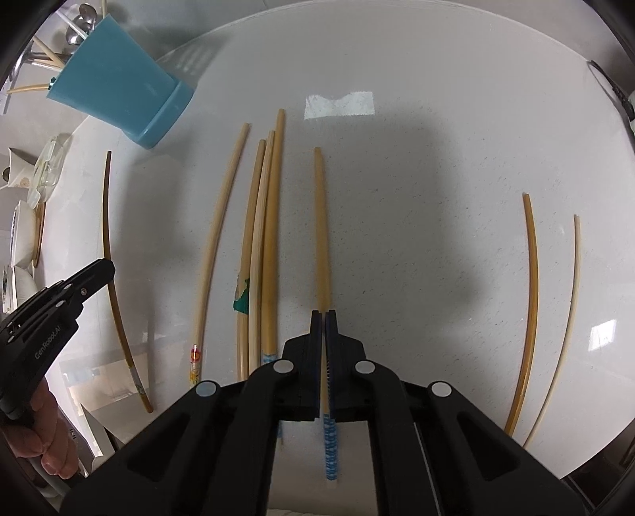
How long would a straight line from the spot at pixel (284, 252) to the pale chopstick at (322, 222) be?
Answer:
29mm
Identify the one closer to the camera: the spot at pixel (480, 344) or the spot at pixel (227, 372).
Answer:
the spot at pixel (480, 344)
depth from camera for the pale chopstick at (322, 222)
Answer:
141mm
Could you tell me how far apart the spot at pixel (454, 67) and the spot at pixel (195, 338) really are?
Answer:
290mm
